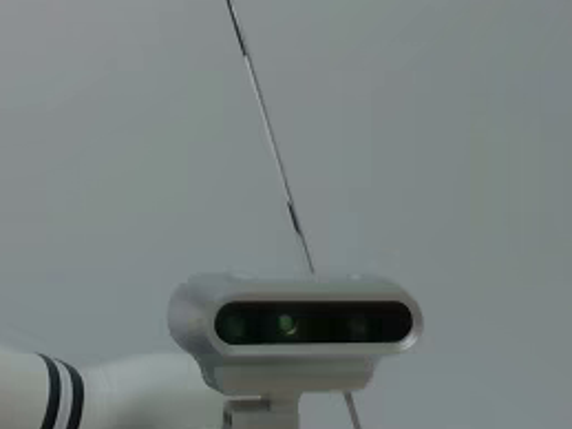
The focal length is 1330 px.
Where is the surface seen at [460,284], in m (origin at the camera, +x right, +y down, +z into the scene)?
(0.123, 0.049, 0.941)

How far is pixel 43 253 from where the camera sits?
3.037 feet

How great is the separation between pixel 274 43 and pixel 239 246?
0.145 m

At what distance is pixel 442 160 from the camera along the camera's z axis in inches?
37.08

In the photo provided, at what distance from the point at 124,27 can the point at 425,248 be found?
0.856 ft

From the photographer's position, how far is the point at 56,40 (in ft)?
3.049

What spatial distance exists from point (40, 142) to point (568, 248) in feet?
1.237

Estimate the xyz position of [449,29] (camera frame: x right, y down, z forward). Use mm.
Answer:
(116, -131, 943)

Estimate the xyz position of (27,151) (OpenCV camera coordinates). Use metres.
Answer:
(-0.177, -0.043, 0.926)

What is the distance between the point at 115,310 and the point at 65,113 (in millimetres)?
140

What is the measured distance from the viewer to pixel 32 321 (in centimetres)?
92.4

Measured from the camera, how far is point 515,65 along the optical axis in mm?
945

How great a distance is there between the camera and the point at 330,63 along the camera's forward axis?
940 mm

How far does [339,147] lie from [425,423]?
203 mm

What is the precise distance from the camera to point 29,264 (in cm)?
92.5

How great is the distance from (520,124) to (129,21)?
0.935ft

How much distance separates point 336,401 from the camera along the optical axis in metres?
0.939

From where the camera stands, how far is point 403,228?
0.940 meters
